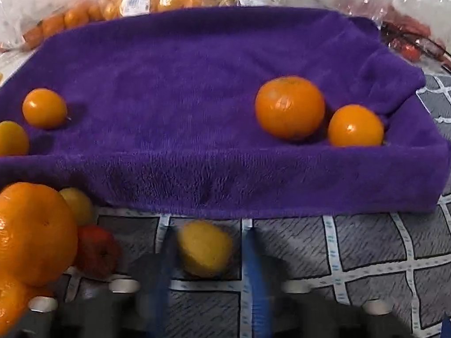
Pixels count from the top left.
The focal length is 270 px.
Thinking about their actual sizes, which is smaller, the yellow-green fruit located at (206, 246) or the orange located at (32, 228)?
The yellow-green fruit
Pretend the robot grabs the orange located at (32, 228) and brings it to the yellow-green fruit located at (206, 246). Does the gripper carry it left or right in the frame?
Right
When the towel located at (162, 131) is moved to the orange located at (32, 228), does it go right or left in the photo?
Left
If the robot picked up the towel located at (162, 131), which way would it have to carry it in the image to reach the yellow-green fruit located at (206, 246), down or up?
Down
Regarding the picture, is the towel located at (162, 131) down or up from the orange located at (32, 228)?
Up
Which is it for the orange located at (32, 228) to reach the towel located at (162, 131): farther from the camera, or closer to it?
Farther
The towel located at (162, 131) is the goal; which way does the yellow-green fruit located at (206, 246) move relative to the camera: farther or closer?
Farther
